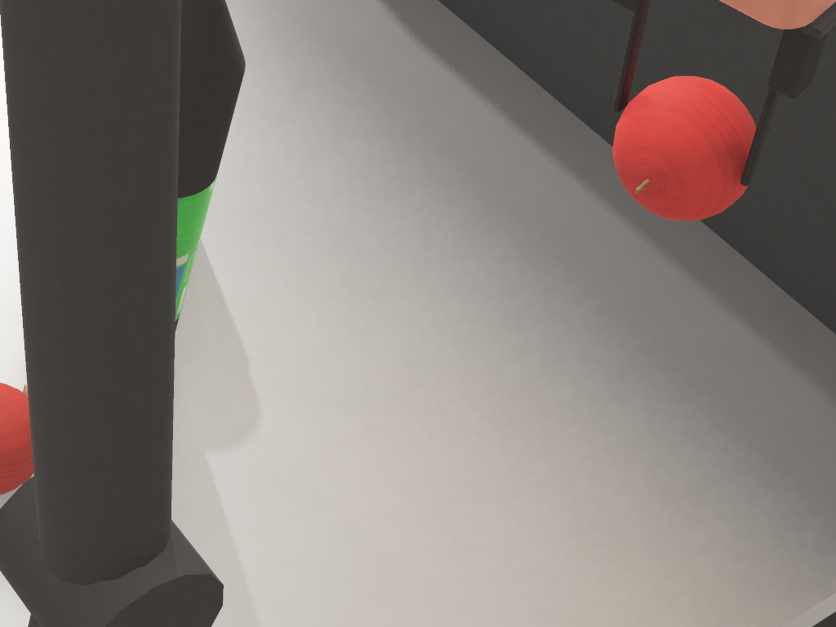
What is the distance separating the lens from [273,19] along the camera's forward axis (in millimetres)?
1574

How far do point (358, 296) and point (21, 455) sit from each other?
0.345 meters

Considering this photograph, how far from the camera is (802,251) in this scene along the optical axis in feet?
4.768

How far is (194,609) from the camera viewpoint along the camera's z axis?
32.07 inches

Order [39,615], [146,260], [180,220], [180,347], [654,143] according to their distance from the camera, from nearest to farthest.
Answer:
[146,260], [39,615], [654,143], [180,220], [180,347]

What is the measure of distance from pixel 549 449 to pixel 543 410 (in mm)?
40

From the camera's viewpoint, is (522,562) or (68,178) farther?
(522,562)

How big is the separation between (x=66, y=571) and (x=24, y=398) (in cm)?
29.1

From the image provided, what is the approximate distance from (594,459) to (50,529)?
55.9 cm

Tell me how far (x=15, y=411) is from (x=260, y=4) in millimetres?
644

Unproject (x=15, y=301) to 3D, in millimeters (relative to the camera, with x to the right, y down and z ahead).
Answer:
(-271, -8, 1204)

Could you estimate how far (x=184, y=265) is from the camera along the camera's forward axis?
1.134 metres

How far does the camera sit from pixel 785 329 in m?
1.436

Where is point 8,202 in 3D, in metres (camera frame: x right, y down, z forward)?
(-0.293, -0.079, 1.280)

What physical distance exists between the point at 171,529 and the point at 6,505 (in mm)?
77

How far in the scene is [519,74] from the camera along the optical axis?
1.622 meters

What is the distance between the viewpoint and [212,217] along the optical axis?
4.378 feet

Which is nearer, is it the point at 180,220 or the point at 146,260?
the point at 146,260

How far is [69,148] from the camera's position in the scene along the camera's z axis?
594 mm

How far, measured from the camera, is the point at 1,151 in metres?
1.322

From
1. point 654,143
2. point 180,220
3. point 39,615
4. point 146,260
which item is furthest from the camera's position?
point 180,220

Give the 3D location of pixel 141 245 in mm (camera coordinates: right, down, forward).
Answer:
(-98, -24, 637)

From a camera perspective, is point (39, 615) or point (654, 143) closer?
point (39, 615)
